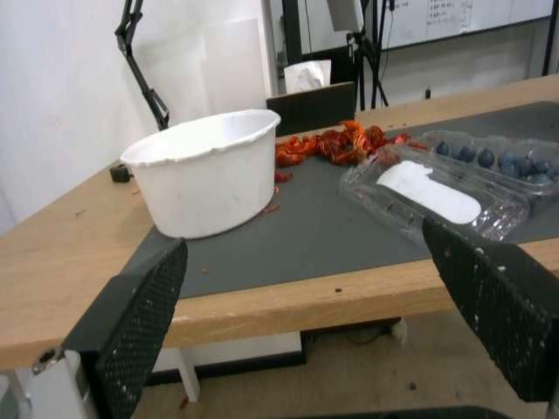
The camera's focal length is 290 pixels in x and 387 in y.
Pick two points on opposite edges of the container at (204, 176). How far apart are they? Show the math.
Actual size ≈ 17.8 cm
Opposite edges: (144, 199), (274, 150)
Apparent size = sqrt((274 - 144)^2 + (199 - 150)^2) = 139 px
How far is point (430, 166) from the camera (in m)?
0.351
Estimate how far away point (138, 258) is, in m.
0.359
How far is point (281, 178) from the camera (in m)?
0.485
